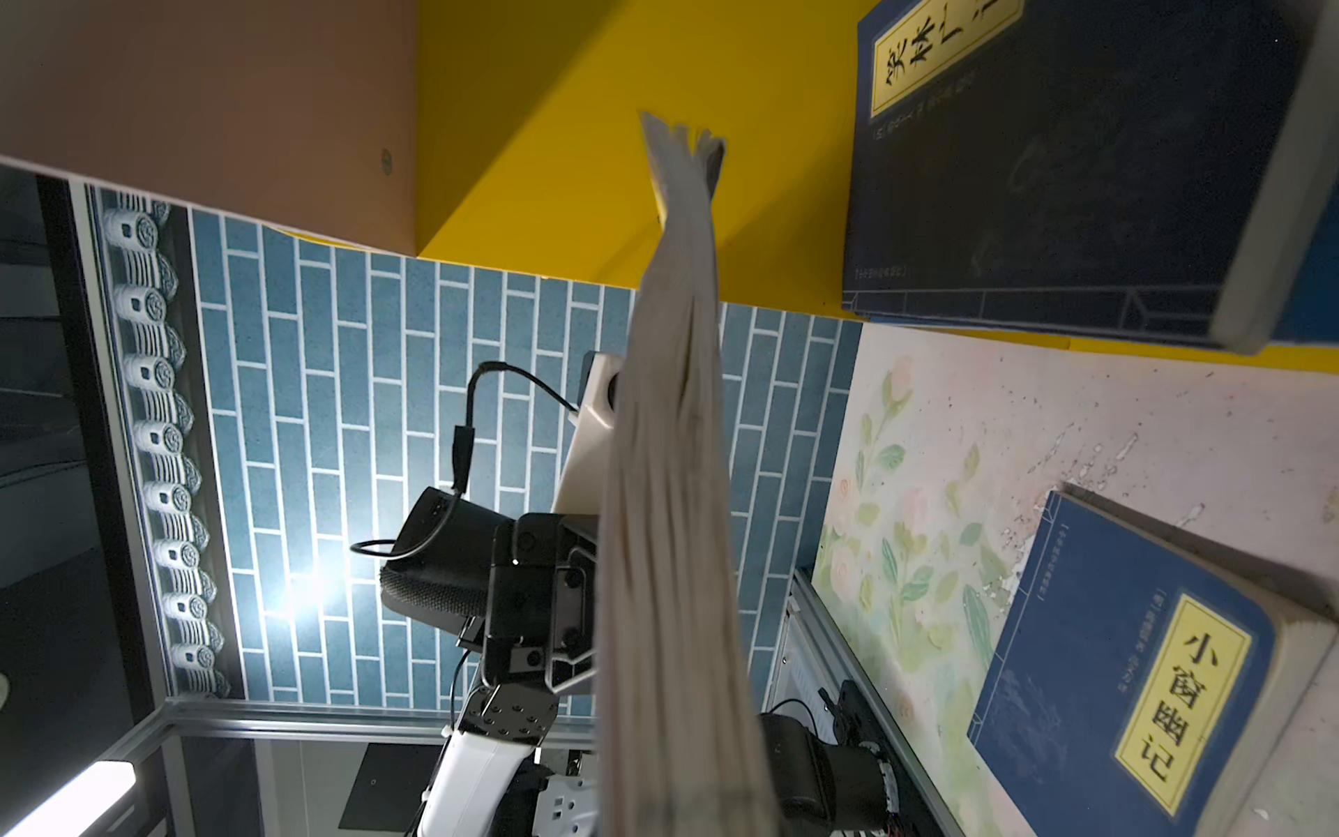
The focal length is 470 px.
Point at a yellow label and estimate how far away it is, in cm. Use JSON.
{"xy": [1201, 655], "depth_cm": 21.0}
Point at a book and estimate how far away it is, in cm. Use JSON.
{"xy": [1155, 664], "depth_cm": 22.9}
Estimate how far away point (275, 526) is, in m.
0.65
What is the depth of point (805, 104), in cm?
24.9
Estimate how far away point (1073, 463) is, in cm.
29.9
